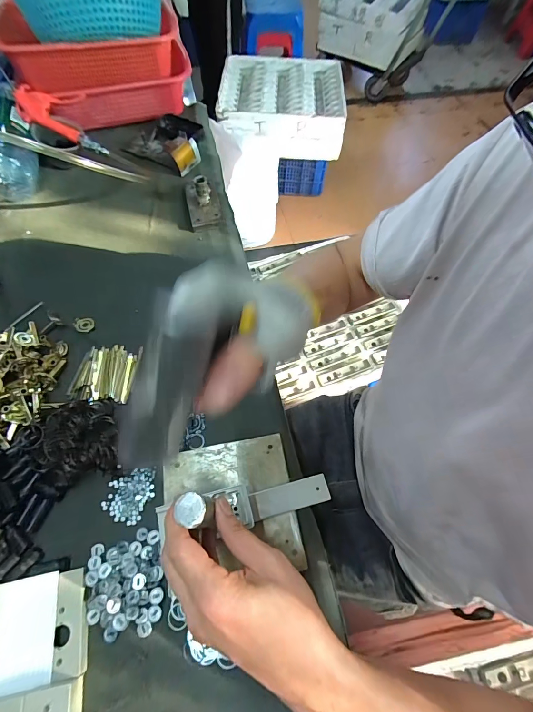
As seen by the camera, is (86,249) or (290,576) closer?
(290,576)

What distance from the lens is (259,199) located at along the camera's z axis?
1.479 metres

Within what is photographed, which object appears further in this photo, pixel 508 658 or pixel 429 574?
pixel 508 658

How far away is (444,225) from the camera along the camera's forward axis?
0.292 m

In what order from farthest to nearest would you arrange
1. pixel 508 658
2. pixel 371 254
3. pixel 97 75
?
pixel 97 75 > pixel 508 658 > pixel 371 254

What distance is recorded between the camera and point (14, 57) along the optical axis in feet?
2.074

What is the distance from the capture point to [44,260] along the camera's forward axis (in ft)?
1.945

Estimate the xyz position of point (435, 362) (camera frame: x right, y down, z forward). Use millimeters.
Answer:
(175, 7, 352)

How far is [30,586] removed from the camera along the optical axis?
0.366 m

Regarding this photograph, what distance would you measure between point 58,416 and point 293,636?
387mm

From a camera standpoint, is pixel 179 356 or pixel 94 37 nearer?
pixel 179 356

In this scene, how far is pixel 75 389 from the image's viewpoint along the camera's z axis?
484 millimetres

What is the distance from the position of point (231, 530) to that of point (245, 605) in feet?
0.191

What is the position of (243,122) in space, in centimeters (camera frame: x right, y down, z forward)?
(-9.7, -97.8, 142.3)

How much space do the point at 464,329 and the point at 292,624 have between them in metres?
0.265

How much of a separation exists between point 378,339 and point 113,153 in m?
0.791

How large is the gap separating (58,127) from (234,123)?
0.926 metres

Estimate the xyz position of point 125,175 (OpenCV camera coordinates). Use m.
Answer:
(-0.220, -0.282, 0.530)

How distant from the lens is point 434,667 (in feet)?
1.661

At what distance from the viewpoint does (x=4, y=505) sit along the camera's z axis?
396 mm

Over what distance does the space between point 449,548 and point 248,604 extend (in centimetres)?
28.8

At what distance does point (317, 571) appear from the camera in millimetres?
387

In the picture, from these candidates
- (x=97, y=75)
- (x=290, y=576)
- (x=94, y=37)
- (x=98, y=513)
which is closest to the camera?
(x=290, y=576)
